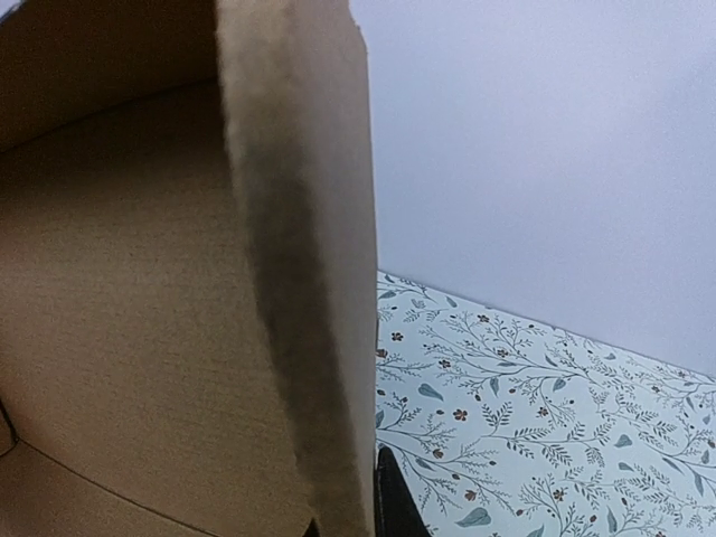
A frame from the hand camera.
### At what distance from the camera does the point at [413, 109] appear?
~0.500m

### What distance separates the point at [492, 413] from the camera?
~0.395m

### distance from camera to the point at [379, 351]?
~0.469m

### What depth does the camera see the point at [450, 305] at?
~0.571m

### Could you estimate how far the point at [669, 406] is from the camera?
~0.397m

